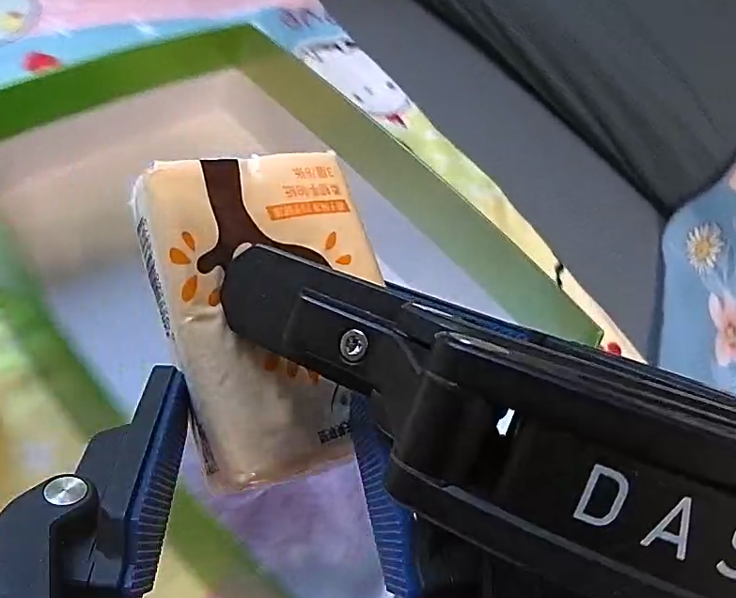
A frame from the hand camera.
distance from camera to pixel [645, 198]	0.62 m.
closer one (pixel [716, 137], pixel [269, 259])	Pixel [269, 259].
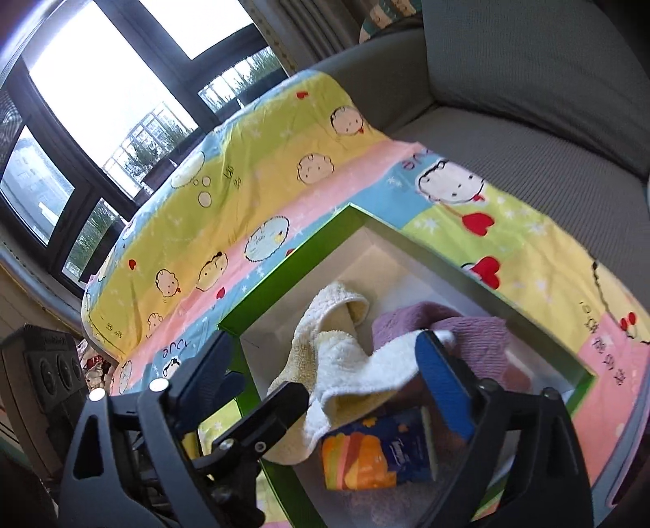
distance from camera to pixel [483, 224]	0.24 m.
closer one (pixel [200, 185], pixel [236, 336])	Pixel [236, 336].
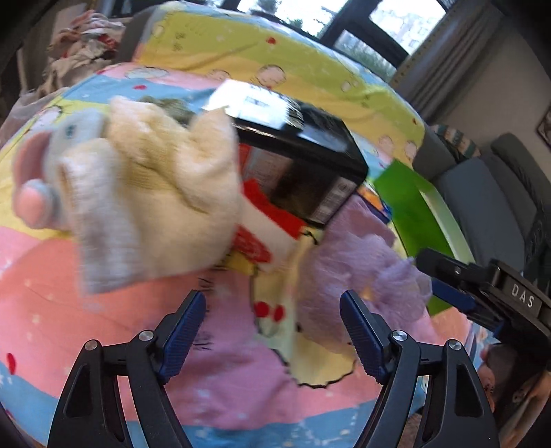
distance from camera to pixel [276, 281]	0.18 m.
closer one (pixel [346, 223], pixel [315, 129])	Pixel [315, 129].
